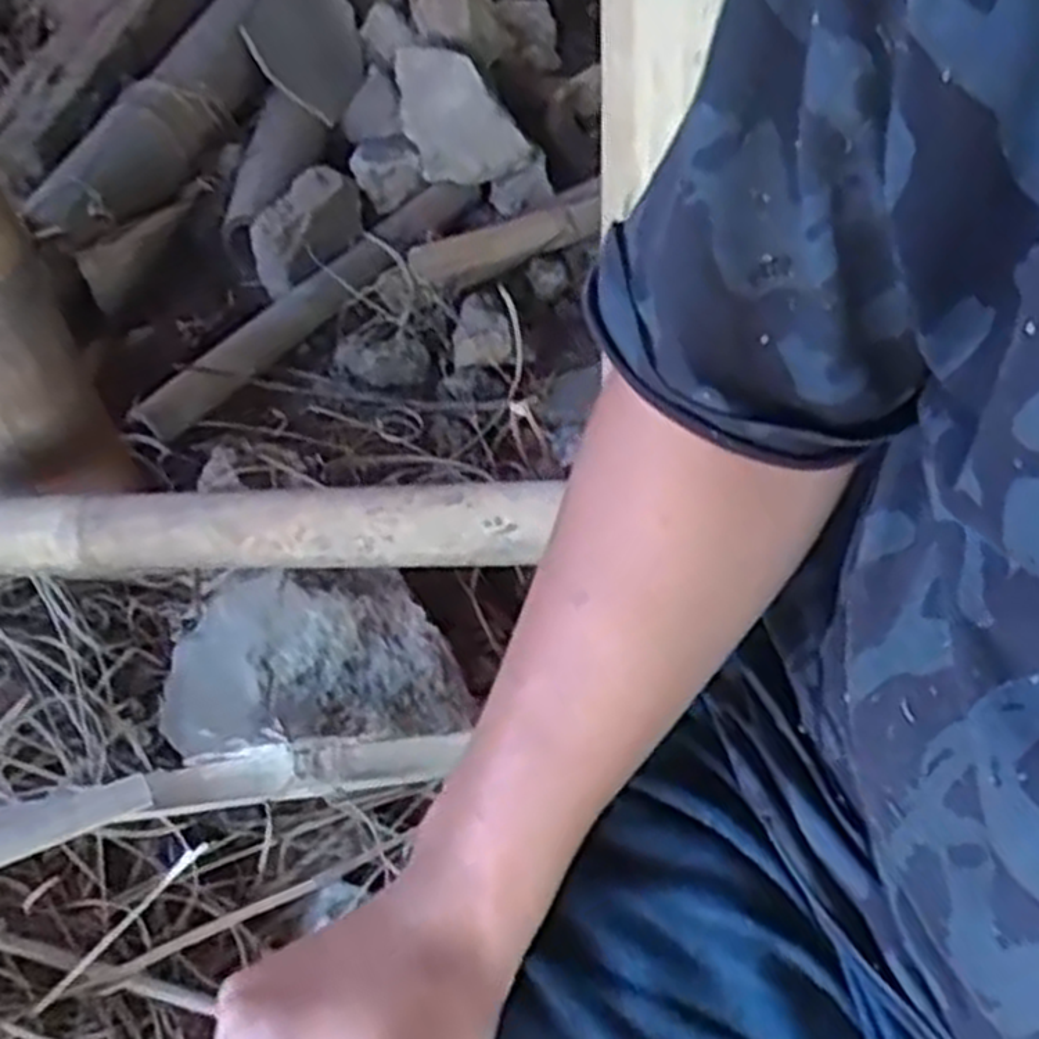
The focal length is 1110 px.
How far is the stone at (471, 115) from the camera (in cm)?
105.0
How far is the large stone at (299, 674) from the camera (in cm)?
65.0
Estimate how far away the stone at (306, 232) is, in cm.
96.7
